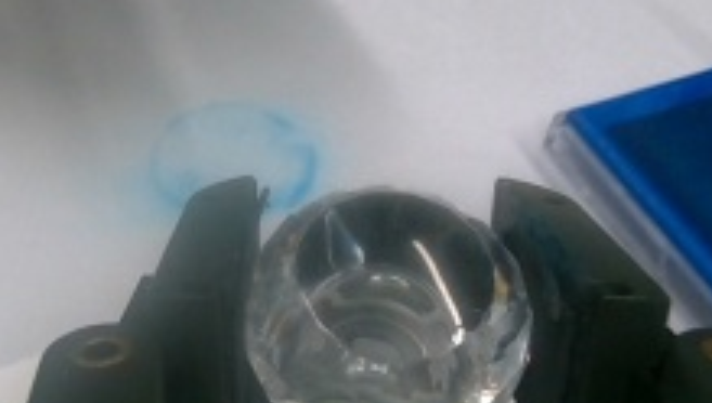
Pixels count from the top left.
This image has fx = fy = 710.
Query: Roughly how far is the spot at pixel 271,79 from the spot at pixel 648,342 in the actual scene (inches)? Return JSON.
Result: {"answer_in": 6.7}
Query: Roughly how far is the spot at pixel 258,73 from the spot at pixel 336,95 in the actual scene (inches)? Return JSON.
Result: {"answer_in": 1.1}
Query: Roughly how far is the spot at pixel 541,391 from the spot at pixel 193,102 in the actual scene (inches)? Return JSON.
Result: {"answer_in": 6.3}
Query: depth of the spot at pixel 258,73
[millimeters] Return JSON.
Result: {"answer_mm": 231}
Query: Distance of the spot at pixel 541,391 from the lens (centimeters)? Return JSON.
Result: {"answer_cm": 8.8}
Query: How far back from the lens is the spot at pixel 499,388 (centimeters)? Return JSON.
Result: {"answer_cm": 8.4}
